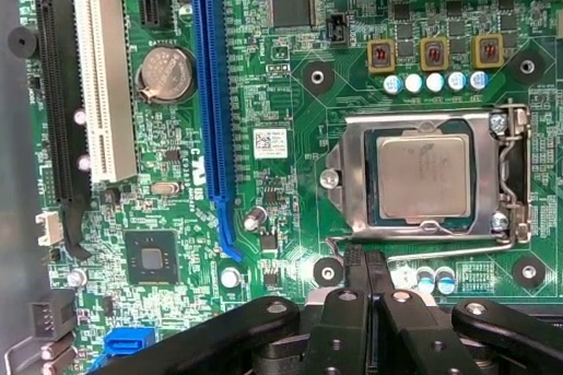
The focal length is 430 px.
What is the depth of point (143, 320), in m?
0.178
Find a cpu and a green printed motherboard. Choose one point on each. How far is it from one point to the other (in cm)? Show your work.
Cpu: pixel (423, 177), depth ≈ 15.5 cm
Green printed motherboard: pixel (270, 189), depth ≈ 16.7 cm
Offset across the image ≈ 5.7 cm
Depth offset = 16.7 − 15.5 = 1.2 cm
Total distance = √(offset across the image² + depth offset²) = √(5.7² + 1.2²) = 5.8 cm
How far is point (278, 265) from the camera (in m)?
0.170
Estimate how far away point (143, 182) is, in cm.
17.3
